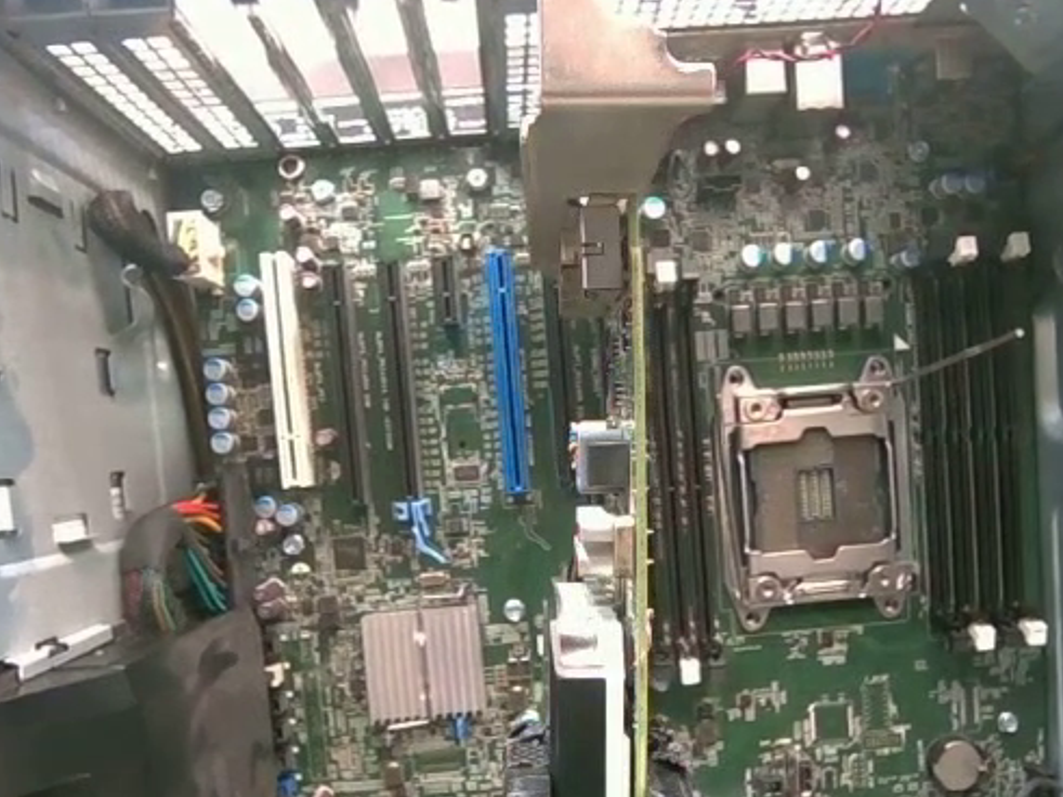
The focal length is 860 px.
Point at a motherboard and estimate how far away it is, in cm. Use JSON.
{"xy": [412, 408], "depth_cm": 32.6}
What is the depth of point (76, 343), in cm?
24.9
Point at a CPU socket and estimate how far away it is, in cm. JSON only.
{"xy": [810, 458], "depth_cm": 33.1}
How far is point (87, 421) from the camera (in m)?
0.252
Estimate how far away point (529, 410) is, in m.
0.328
